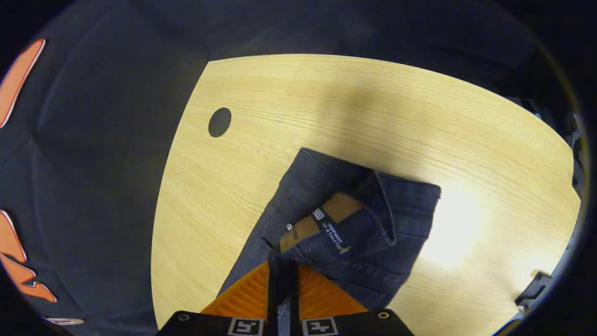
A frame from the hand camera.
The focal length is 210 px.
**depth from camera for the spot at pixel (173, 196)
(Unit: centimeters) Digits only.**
35.2

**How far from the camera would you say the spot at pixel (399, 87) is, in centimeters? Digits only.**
20.6

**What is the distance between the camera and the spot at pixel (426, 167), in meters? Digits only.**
0.182

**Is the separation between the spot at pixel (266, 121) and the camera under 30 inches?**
yes

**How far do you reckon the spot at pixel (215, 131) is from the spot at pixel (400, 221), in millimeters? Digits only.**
306

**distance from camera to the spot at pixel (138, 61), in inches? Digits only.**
8.8

